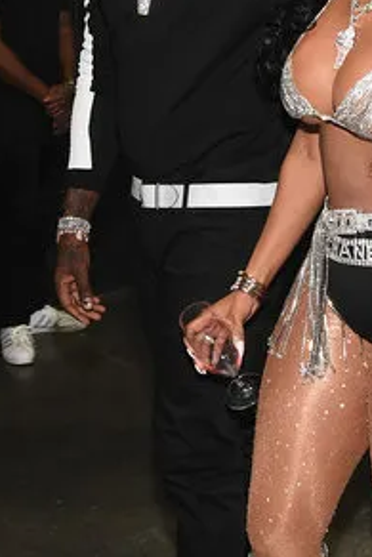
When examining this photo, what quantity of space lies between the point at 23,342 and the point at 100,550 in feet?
5.50

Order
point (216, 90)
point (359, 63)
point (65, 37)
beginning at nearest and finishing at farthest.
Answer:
point (359, 63)
point (216, 90)
point (65, 37)

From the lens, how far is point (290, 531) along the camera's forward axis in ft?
7.24

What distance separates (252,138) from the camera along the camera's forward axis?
8.19 ft

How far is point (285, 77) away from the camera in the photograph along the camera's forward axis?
218 centimetres

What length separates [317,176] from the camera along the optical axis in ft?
7.55

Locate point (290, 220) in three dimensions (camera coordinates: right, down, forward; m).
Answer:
(0.19, -0.11, 2.33)

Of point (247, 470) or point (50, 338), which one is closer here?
point (247, 470)

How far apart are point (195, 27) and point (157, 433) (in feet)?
2.65

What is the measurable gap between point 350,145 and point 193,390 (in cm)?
65

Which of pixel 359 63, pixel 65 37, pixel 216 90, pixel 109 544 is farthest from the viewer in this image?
pixel 65 37

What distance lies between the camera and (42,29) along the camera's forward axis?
5.08 meters

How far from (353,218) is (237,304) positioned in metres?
0.33

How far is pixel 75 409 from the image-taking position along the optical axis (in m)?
4.59

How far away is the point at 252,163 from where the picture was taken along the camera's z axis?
251cm

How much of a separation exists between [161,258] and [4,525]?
1.48 metres

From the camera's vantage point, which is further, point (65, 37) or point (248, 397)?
point (65, 37)

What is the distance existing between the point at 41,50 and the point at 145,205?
269 centimetres

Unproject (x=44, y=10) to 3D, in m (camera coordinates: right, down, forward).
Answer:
(-0.56, -1.06, 5.06)

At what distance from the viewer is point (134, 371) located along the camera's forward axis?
4.93 metres

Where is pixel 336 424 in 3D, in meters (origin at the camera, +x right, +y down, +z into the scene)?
(0.26, 0.25, 2.18)

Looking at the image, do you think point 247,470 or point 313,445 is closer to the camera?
point 313,445

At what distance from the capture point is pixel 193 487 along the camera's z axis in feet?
8.38
